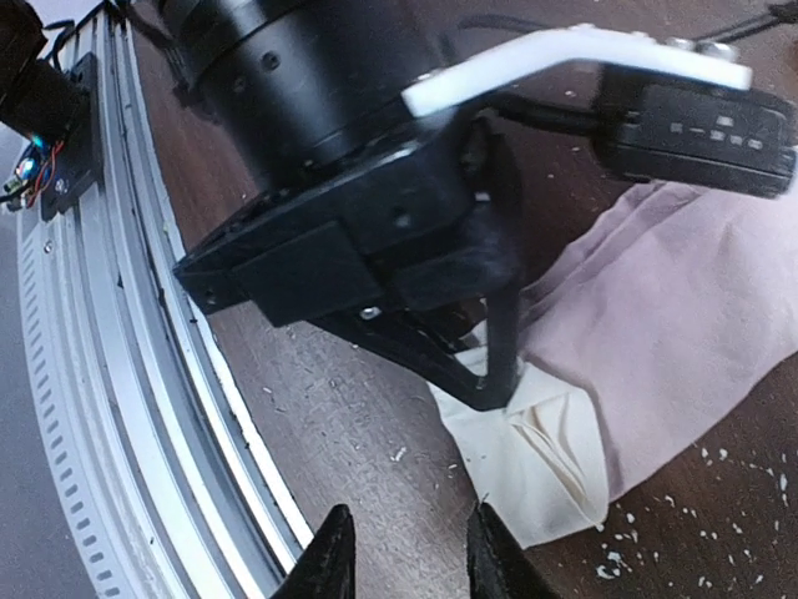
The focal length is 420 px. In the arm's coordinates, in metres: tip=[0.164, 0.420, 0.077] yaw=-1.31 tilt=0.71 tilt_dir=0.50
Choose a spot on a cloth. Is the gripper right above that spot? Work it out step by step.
Cloth: pixel (663, 312)
Going straight down, the gripper lands at: (444, 481)
Gap right in the image ≈ 0.090 m
Gap up in the image ≈ 0.060 m
Image right, in the arm's axes = (cos(yaw), sin(yaw)) = (cos(-1.31), sin(-1.31)) = (0.258, -0.966)
Image up, in the arm's axes = (-sin(yaw), cos(yaw)) = (0.966, 0.258)
Move = gap right * image right + gap up * image up = 0.090 * (0.258, -0.966) + 0.060 * (0.966, 0.258) = (0.081, -0.071) m
New position = tip + move = (0.164, 0.420) + (0.081, -0.071) = (0.245, 0.349) m
Length of the move = sqrt(0.081^2 + (-0.071)^2) = 0.108 m
Lined up (within 0.02 m)? 0.108 >= 0.02, so no
